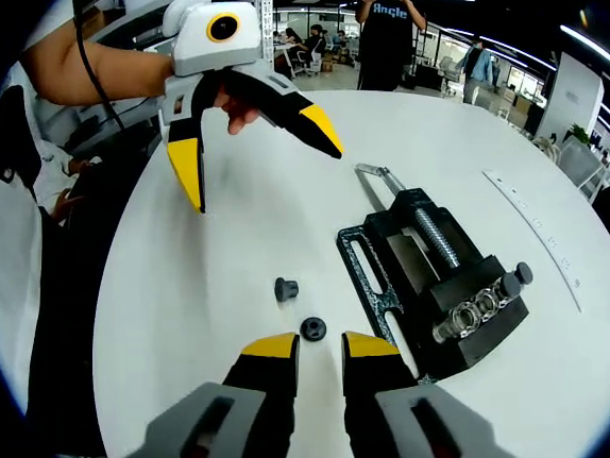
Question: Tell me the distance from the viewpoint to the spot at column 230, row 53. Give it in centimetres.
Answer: The spot at column 230, row 53 sits about 13.9 cm away.

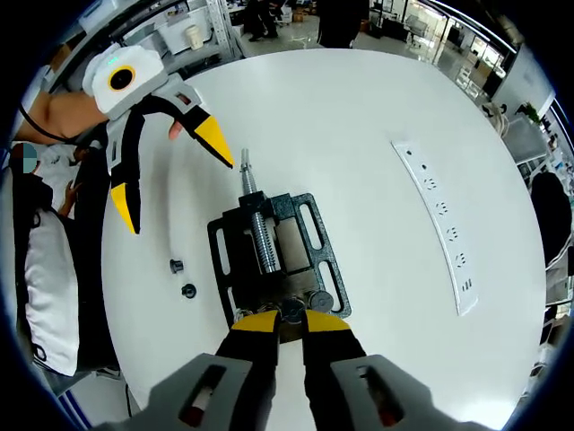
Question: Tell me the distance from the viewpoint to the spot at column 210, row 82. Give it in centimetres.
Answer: The spot at column 210, row 82 sits about 35.9 cm away.

